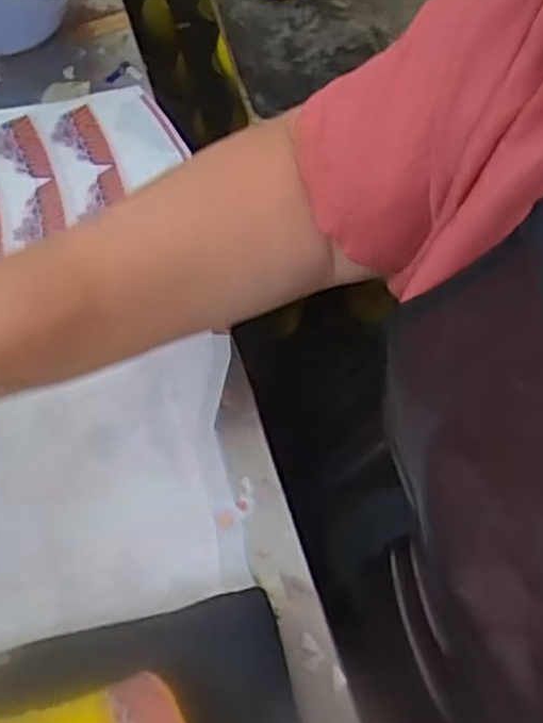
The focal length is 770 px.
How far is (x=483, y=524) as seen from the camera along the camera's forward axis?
29.9 centimetres

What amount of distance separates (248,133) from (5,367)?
0.170 metres

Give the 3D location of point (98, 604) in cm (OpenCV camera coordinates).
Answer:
(-9.2, 12.7, 42.1)

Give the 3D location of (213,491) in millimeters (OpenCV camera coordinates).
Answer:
(-33, 72, 443)

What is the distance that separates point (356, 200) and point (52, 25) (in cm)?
35.0

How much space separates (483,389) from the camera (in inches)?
11.20

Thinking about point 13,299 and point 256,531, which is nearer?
point 13,299

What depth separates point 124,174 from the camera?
1.752 ft

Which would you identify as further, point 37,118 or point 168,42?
point 168,42

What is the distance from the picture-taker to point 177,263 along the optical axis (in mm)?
350

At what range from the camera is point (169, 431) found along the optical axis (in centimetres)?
45.3

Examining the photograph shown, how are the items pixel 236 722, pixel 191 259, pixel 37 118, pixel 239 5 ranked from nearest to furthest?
pixel 236 722 < pixel 191 259 < pixel 37 118 < pixel 239 5

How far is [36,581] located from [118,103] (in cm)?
33.8

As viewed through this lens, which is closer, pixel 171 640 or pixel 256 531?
pixel 171 640

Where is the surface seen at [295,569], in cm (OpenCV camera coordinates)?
(1.2, 11.0, 42.8)

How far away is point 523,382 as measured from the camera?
27.2 cm

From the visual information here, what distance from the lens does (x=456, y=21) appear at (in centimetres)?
27.6

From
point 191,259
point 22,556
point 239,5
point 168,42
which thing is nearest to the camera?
point 191,259

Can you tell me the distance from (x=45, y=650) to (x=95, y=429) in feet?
0.491

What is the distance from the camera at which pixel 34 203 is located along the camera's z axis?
51.7cm

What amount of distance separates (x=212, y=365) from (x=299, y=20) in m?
0.421

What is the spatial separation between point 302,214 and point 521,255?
136 millimetres

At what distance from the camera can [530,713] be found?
0.996 ft
